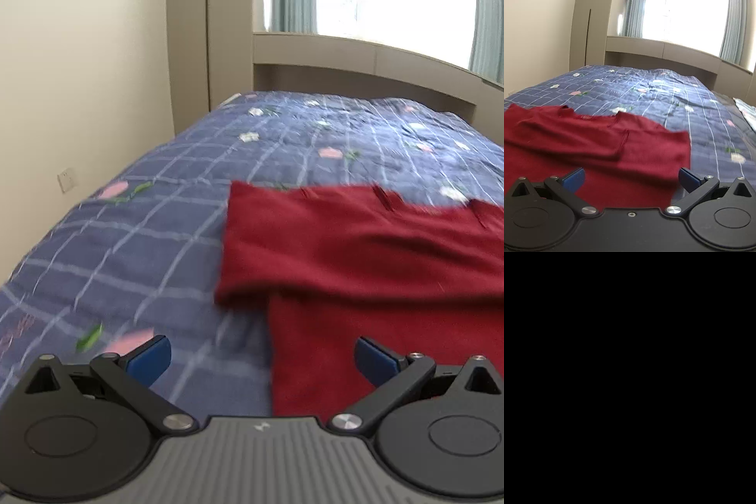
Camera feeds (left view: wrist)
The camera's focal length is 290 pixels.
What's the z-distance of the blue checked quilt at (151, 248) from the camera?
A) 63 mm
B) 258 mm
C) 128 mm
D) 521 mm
B

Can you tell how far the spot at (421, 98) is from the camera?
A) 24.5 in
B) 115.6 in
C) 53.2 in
C

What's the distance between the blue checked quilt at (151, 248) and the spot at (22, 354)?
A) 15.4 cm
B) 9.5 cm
A

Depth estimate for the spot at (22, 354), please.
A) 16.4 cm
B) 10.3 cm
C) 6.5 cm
A

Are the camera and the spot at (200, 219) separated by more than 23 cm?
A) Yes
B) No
A

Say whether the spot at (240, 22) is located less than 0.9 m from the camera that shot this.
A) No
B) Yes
A

